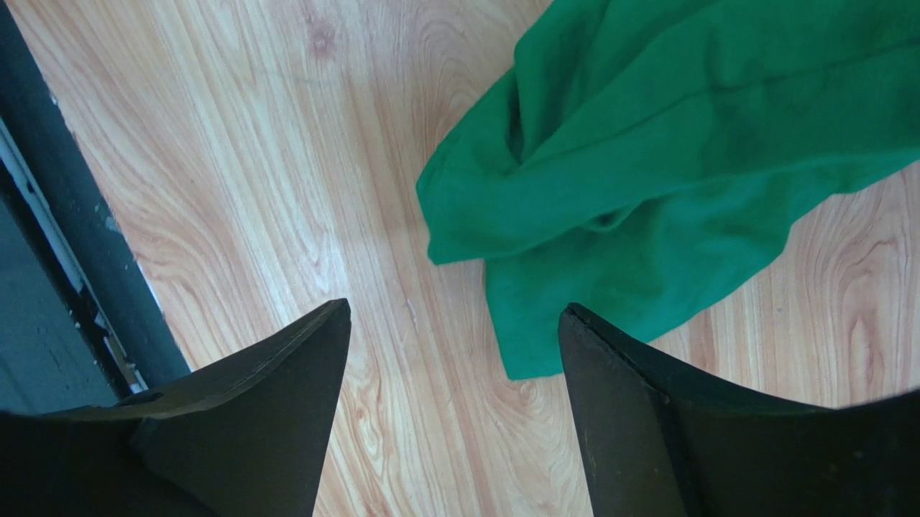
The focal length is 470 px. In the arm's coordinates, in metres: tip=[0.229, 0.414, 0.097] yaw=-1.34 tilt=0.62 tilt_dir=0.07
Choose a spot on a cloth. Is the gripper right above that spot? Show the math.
Cloth: pixel (681, 117)
Going straight down, the gripper lands at: (440, 265)
Error right in the image ≈ 0.083 m
Error up in the image ≈ 0.060 m
Image right, in the arm's axes = (cos(yaw), sin(yaw)) = (cos(-1.34), sin(-1.34)) = (0.229, -0.973)
Image up, in the arm's axes = (-sin(yaw), cos(yaw)) = (0.973, 0.229)
Move = error right * image right + error up * image up = 0.083 * (0.229, -0.973) + 0.060 * (0.973, 0.229) = (0.077, -0.067) m
Target = tip + move = (0.229, 0.414) + (0.077, -0.067) = (0.306, 0.347) m
Distance to move = sqrt(0.077^2 + (-0.067)^2) = 0.102 m
Lined up (within 0.02 m)? 0.102 >= 0.02, so no
